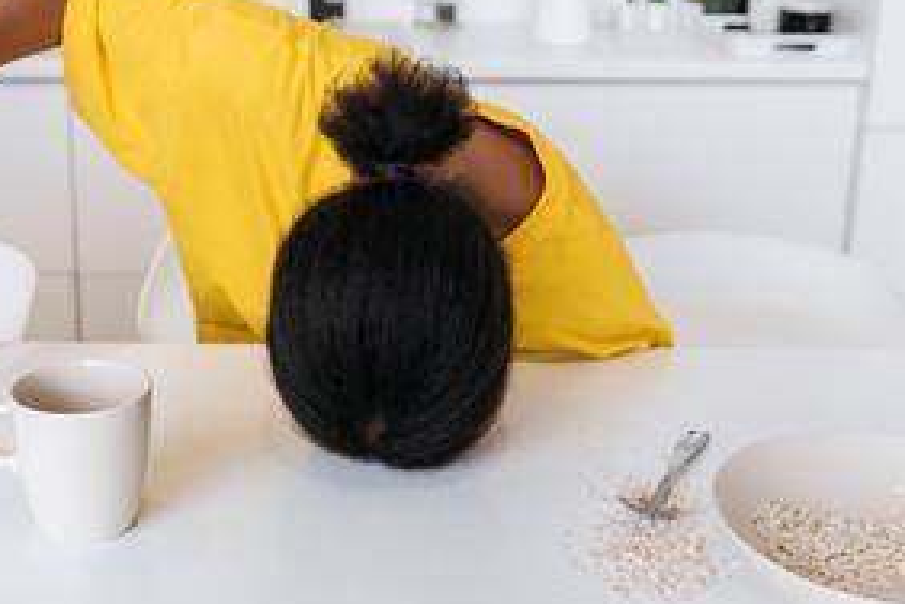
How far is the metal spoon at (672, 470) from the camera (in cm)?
106.1
